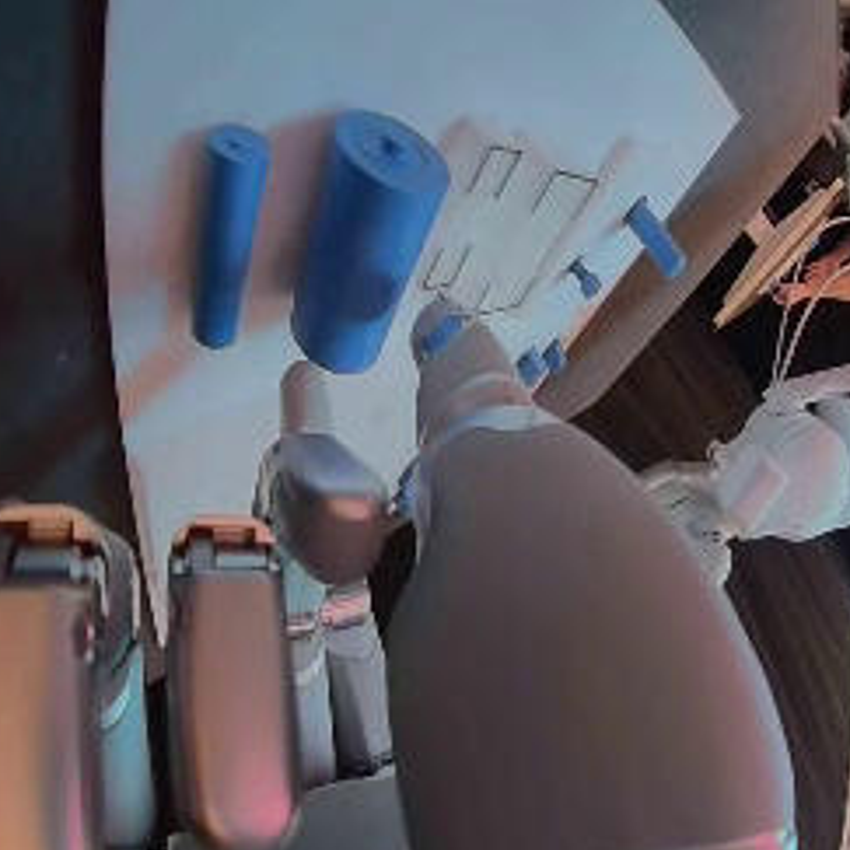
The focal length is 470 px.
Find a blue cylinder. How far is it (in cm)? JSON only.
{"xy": [383, 194], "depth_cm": 10.3}
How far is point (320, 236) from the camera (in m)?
0.12
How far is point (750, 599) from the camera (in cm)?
150.3
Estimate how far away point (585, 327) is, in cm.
41.9
